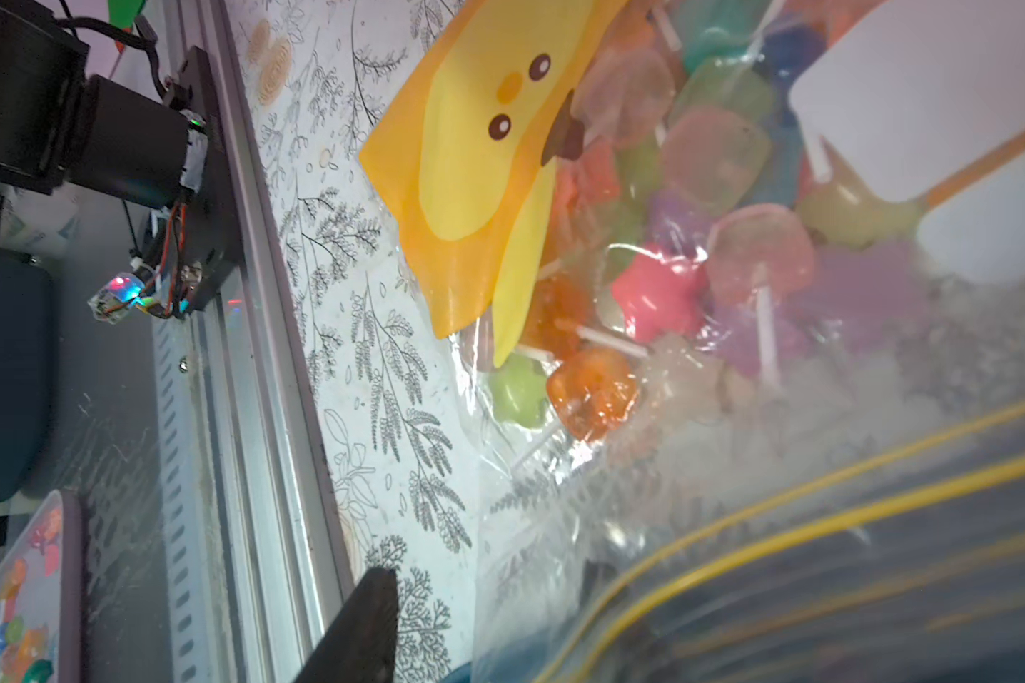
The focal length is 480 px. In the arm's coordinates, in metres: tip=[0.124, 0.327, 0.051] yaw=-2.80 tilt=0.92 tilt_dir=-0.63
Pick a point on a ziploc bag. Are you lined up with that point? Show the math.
Ziploc bag: pixel (761, 254)
Going straight down, the gripper lands at: (586, 562)
Offset right in the picture ≈ 0.051 m
Offset up in the picture ≈ 0.070 m
Picture right, in the arm's axes = (cos(yaw), sin(yaw)) = (cos(-2.80), sin(-2.80)) = (-0.942, -0.335)
Picture up, in the arm's axes = (-sin(yaw), cos(yaw)) = (0.335, -0.942)
Move = offset right × picture right + offset up × picture up = 0.051 × (-0.942, -0.335) + 0.070 × (0.335, -0.942) = (-0.025, -0.083) m
Target = tip + move = (0.124, 0.327) + (-0.025, -0.083) = (0.099, 0.244) m
Length of the move = √((-0.025)² + (-0.083)²) = 0.087 m
Lined up (within 0.02 m)? 0.087 ≥ 0.02, so no
